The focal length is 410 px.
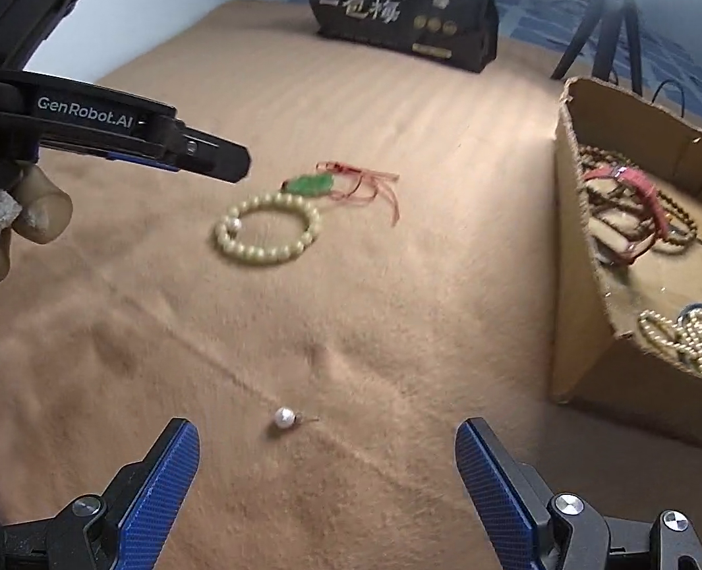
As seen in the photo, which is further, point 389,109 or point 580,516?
point 389,109

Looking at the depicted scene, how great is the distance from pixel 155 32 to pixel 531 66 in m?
0.55

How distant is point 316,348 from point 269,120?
220mm

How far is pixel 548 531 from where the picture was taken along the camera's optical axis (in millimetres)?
64

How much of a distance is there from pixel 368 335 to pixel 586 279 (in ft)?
0.34

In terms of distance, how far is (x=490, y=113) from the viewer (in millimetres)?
329

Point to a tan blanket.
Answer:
[349, 299]

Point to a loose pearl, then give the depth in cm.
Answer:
(285,418), 16.2 cm

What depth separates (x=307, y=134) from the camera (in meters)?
0.30

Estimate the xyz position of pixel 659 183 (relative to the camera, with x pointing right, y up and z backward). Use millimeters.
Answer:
(267, 93, -268)

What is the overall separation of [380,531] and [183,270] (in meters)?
0.17

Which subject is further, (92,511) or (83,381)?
(83,381)

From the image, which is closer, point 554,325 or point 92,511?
point 92,511

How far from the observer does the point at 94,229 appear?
24.8 cm

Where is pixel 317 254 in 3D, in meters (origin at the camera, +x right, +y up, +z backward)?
(-0.018, 0.017, -0.223)

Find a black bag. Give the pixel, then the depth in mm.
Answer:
[405, 6], 384 mm

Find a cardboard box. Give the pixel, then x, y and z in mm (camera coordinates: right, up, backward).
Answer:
(580,286), at (97, 1, -152)

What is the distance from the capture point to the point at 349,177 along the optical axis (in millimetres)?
263

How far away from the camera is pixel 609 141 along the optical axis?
0.28m

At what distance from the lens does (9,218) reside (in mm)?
108

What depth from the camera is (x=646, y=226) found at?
227 millimetres
